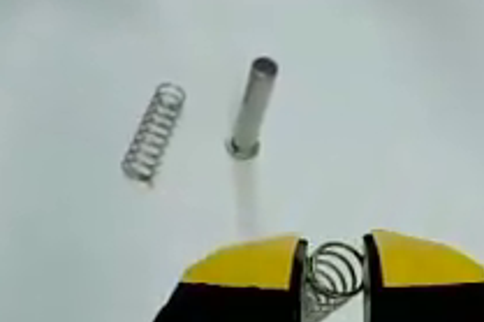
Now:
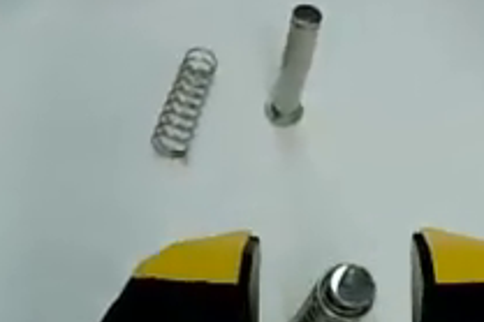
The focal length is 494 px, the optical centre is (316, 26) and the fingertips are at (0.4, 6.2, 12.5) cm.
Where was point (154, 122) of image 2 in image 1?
[125, 149]
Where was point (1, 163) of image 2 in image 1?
out of view
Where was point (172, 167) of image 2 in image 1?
[139, 190]
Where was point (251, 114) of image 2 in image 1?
[213, 147]
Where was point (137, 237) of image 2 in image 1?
[108, 250]
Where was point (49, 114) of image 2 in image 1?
[33, 135]
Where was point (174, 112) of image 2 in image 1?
[144, 140]
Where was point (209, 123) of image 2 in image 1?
[174, 152]
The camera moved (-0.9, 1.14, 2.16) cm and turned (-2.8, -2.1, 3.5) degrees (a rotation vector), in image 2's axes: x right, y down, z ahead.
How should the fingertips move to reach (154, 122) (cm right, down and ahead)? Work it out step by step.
In image 1: (125, 149)
Lens distortion: too large to triangulate
Depth by eye ~ 19.6 cm
Right of the camera ~ -6.8 cm
Down from the camera ~ 4.0 cm
Offset = (right, down, depth) - fingertips = (-6.8, 4.0, 19.6) - (0.4, 6.2, 12.5) = (-7.2, -2.2, 7.1) cm
Between the fingers? no
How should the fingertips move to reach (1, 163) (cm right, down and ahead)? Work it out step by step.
In image 1: out of view, so can't triangulate
Depth by eye ~ 16.1 cm
Right of the camera ~ -12.5 cm
Down from the camera ~ 5.4 cm
Offset = (right, down, depth) - fingertips = (-12.5, 5.4, 16.1) - (0.4, 6.2, 12.5) = (-12.9, -0.8, 3.6) cm
Between the fingers? no
